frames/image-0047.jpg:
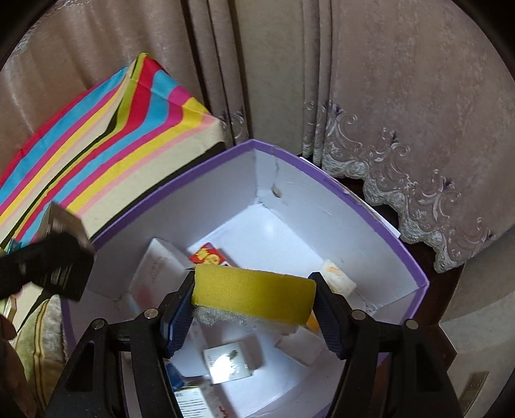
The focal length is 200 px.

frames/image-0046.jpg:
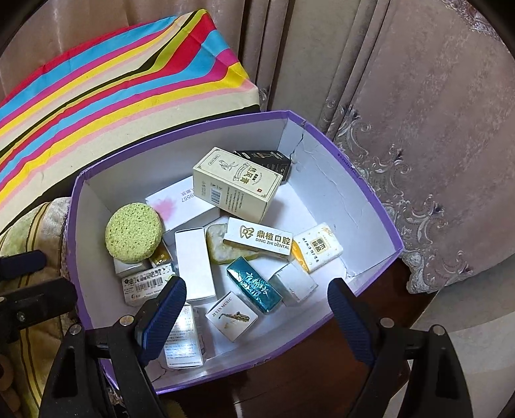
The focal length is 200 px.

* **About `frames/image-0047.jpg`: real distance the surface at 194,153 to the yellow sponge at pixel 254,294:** 21.3 cm.
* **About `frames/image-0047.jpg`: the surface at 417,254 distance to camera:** 72.4 cm.
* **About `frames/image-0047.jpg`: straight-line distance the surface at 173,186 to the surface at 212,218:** 8.8 cm.
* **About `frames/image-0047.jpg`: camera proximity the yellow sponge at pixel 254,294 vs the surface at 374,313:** The yellow sponge at pixel 254,294.
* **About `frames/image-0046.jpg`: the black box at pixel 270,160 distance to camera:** 29.4 cm.
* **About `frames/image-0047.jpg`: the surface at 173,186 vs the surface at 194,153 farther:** The surface at 194,153.
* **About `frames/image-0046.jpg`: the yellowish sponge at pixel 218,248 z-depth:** 23.9 cm.
